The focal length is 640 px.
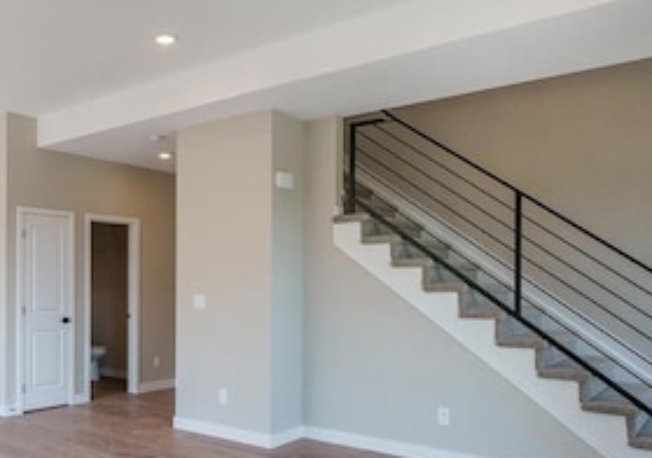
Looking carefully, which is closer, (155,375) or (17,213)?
(17,213)

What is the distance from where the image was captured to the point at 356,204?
579cm

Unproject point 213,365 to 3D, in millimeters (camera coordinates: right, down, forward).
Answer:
(-985, 1190, 5432)

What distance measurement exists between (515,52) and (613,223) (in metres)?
2.02

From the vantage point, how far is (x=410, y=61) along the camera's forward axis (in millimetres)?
4449

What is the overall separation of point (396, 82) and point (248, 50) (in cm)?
108

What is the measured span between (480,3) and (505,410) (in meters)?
2.67

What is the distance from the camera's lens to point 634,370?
5.57 meters

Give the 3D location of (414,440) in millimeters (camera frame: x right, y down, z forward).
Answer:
(638, 1639, 5093)

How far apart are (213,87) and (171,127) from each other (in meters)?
0.86

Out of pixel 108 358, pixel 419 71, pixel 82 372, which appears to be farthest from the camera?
pixel 108 358

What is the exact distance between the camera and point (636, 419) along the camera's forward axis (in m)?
4.61

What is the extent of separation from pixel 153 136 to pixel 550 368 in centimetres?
389

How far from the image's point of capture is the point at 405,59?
14.4 ft

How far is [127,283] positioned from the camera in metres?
8.11

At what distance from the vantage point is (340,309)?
5.48m

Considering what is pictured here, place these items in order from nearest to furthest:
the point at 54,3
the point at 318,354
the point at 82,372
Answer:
the point at 54,3 → the point at 318,354 → the point at 82,372

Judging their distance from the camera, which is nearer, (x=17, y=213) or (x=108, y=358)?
(x=17, y=213)

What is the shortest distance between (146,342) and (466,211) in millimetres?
3895

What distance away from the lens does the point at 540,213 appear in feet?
19.9

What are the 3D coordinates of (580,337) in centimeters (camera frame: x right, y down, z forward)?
(183, 86, 541)

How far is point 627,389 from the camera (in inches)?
207

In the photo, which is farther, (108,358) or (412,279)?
(108,358)
